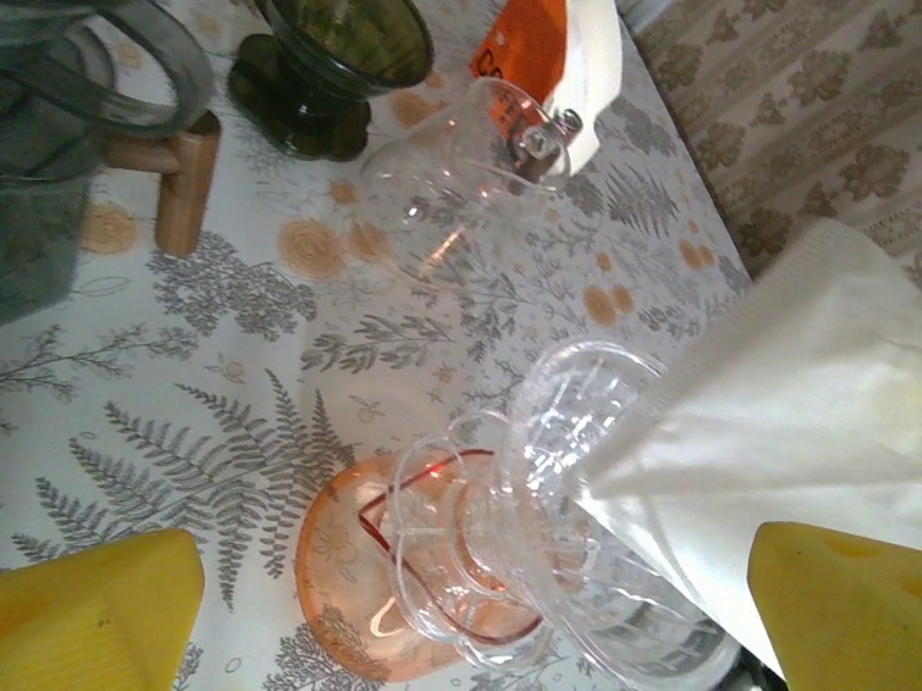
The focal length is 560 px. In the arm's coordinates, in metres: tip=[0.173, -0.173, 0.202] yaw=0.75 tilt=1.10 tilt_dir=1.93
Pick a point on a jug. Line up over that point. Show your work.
Jug: at (30, 25)
Where the gripper would land: (199, 618)
Error right in the picture ≈ -0.094 m
Error up in the picture ≈ 0.104 m
Picture right, in the arm's axes = (cos(yaw), sin(yaw)) = (cos(0.75), sin(0.75)) = (0.732, 0.682)
Picture up, in the arm's axes = (-sin(yaw), cos(yaw)) = (-0.682, 0.732)
Move = error right × picture right + error up × picture up = -0.094 × (0.732, 0.682) + 0.104 × (-0.682, 0.732) = (-0.140, 0.012) m
Goal = tip + move = (0.173, -0.173) + (-0.140, 0.012) = (0.033, -0.161) m
Distance to move = √((-0.140)² + 0.012²) = 0.141 m
Lined up already (within 0.02 m)? 0.141 ≥ 0.02, so no
